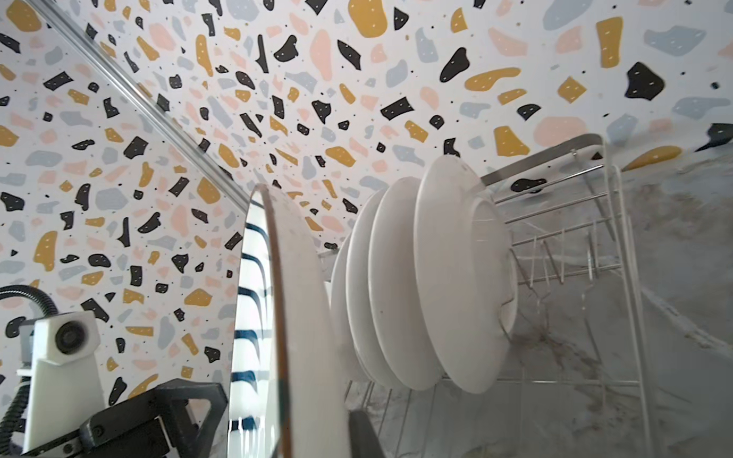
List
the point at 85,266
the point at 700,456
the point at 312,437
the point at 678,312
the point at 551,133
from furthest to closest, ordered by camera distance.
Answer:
the point at 85,266
the point at 551,133
the point at 678,312
the point at 700,456
the point at 312,437

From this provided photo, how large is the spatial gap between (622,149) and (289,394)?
1.772ft

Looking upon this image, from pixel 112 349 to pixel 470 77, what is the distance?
82.0 centimetres

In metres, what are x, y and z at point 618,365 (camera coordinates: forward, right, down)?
(0.324, 0.207, 0.107)

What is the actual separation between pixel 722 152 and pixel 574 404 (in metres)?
0.303

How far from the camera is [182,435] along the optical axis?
10.11 inches

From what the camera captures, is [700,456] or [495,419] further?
[495,419]

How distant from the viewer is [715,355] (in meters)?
0.290

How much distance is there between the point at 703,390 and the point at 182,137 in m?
0.953

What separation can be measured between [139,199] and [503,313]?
806 millimetres

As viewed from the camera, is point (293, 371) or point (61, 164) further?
point (61, 164)

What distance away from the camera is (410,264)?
31.5 centimetres

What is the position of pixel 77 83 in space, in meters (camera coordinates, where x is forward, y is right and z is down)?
(0.733, -0.652, -0.307)

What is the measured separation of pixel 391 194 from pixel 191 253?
0.684 m

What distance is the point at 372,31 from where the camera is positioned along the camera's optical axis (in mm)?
498

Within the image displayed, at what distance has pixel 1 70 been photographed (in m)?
0.650

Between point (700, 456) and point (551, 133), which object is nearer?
point (700, 456)

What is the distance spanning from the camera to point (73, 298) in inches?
26.33

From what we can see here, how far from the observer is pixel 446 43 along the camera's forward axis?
472mm

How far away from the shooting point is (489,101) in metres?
0.503

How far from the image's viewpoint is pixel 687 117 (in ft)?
1.400

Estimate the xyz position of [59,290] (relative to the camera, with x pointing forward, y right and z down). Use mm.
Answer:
(657, -622, 118)

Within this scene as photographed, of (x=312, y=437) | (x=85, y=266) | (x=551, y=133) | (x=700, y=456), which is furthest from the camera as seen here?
(x=85, y=266)
